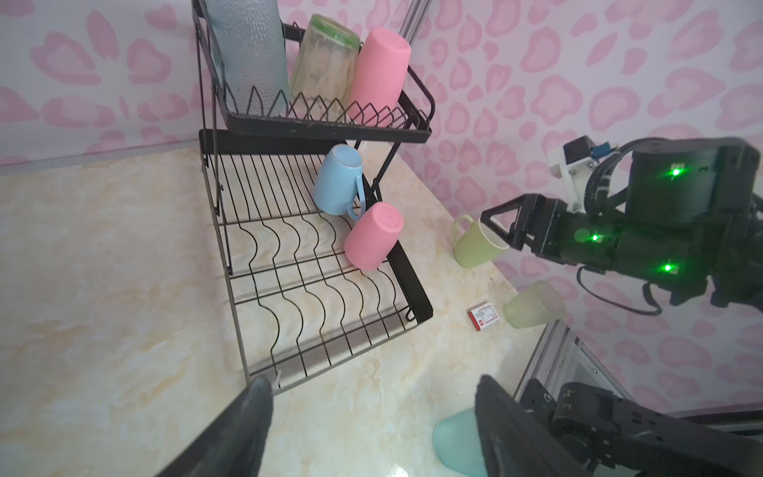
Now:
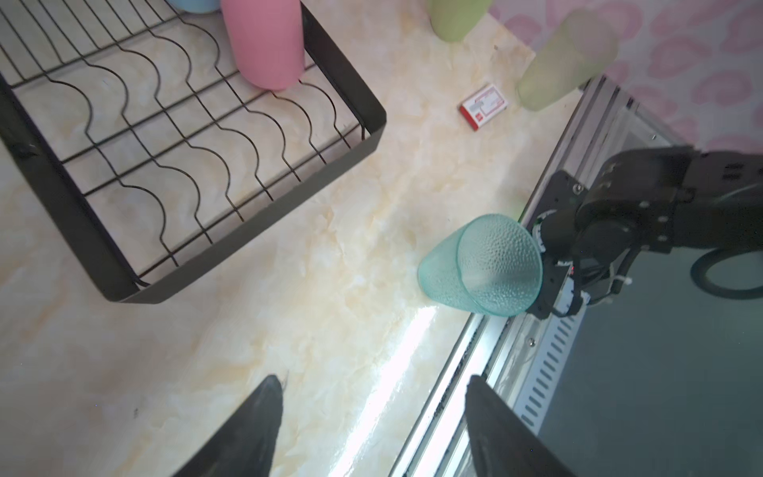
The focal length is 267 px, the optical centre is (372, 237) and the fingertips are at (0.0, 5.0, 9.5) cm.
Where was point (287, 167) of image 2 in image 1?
[361, 322]
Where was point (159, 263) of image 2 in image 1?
[265, 369]
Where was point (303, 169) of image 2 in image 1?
[370, 327]
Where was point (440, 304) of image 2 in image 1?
[448, 470]
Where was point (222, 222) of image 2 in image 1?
[313, 350]
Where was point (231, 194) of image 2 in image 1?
[322, 331]
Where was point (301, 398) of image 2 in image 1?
out of view
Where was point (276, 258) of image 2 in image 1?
[335, 389]
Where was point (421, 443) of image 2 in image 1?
out of view
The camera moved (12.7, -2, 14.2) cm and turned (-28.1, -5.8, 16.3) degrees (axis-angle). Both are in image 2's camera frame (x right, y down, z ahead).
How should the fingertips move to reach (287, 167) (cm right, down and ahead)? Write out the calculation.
Match in image 1: (361, 322)
Lens distortion: small
Corrected for the turn = (361, 322) rotated by (28.1, 5.8, -16.3) degrees = (393, 185)
Shift in x = 393 - 287 = 106 px
Pixels from centre = 393 - 372 = 21 px
Depth = (focal length * move right - pixels from centre * move ahead) / shift = (267 * 12.7 - 21 * 14.2) / 106 = (3390.9 - 298.2) / 106 = 3092.7 / 106 = 29.2 cm
Right of the camera: about -9.3 cm
Down from the camera: about -7.2 cm
From the fingertips = (right, down, depth) - fingertips = (-9.3, -7.2, 29.2) - (0.0, 5.0, 9.5) = (-9.3, -12.2, 19.7) cm
Would the fingertips close on that exact spot? no
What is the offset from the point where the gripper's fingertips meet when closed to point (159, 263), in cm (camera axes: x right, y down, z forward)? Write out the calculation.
Match in image 1: (265, 369)
Lens distortion: small
Corrected for the turn = (265, 369) rotated by (28.1, 5.8, -16.3) degrees = (324, 246)
Shift in x = 324 - 159 = 165 px
Pixels from centre = 324 - 372 = -48 px
Depth = (focal length * move right - pixels from centre * move ahead) / shift = (267 * 12.7 - (-48) * 14.2) / 165 = (3390.9 - (-681.6)) / 165 = 4072.5 / 165 = 24.7 cm
Right of the camera: about -19.7 cm
Down from the camera: about 2.2 cm
From the fingertips = (right, down, depth) - fingertips = (-19.7, 2.2, 24.7) - (0.0, 5.0, 9.5) = (-19.7, -2.8, 15.2) cm
Would the fingertips close on that exact spot? no
